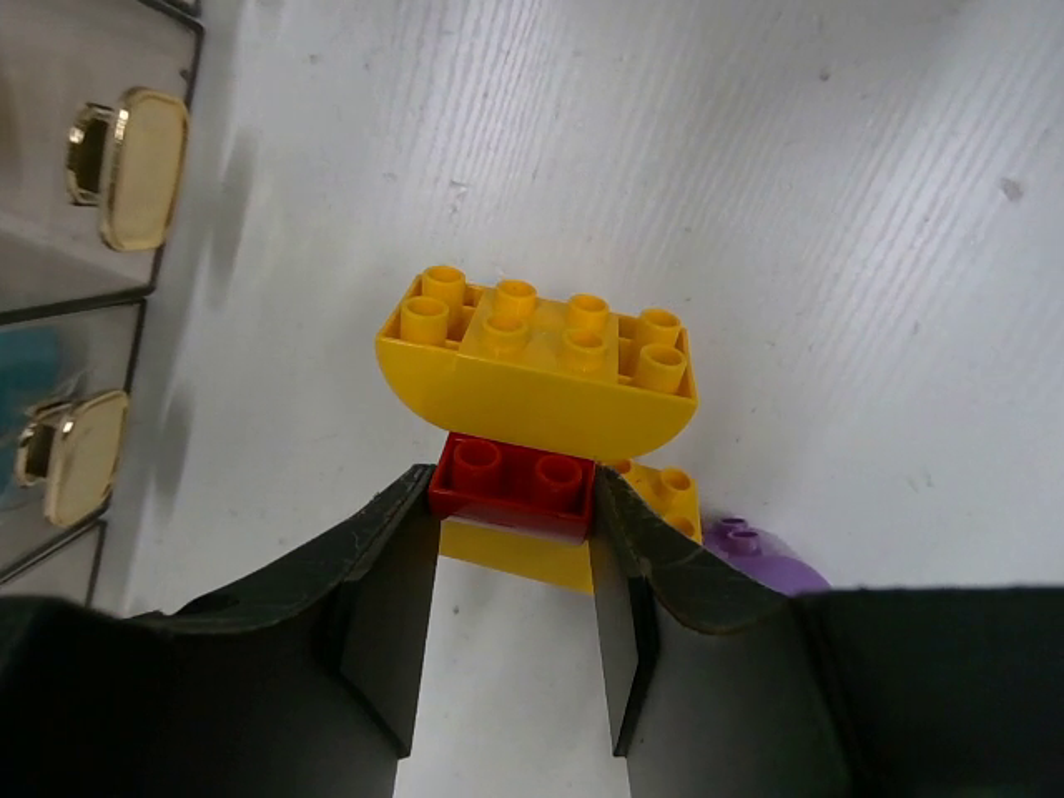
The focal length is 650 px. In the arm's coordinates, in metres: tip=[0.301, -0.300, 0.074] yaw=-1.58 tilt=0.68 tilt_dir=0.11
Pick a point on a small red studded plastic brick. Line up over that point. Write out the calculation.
Small red studded plastic brick: pixel (509, 484)
Spot straight below the gripper: (511, 479)
Gap right in the image ≈ 0.003 m
Gap up in the image ≈ 0.006 m
Image right, in the arm's axes = (cos(yaw), sin(yaw)) = (cos(-1.58), sin(-1.58)) = (-0.009, -1.000)
Image up, in the arm's axes = (-sin(yaw), cos(yaw)) = (1.000, -0.009)
Move = gap right × image right + gap up × image up = 0.003 × (-0.009, -1.000) + 0.006 × (1.000, -0.009) = (0.006, -0.003) m
Target = tip + move = (0.301, -0.300) + (0.006, -0.003) = (0.307, -0.303) m
Distance to move = √(0.006² + (-0.003)²) = 0.007 m
Already lined up (within 0.02 m)? 0.007 < 0.02, so yes
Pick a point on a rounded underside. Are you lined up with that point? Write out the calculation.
Rounded underside: pixel (534, 356)
Spot straight below the gripper: (511, 479)
Gap right in the image ≈ 0.008 m
Gap up in the image ≈ 0.031 m
Image right, in the arm's axes = (cos(yaw), sin(yaw)) = (cos(-1.58), sin(-1.58)) = (-0.009, -1.000)
Image up, in the arm's axes = (-sin(yaw), cos(yaw)) = (1.000, -0.009)
Move = gap right × image right + gap up × image up = 0.008 × (-0.009, -1.000) + 0.031 × (1.000, -0.009) = (0.031, -0.008) m
Target = tip + move = (0.301, -0.300) + (0.031, -0.008) = (0.332, -0.308) m
Distance to move = √(0.031² + (-0.008)²) = 0.032 m
Lined up (within 0.02 m)? 0.032 ≥ 0.02, so no
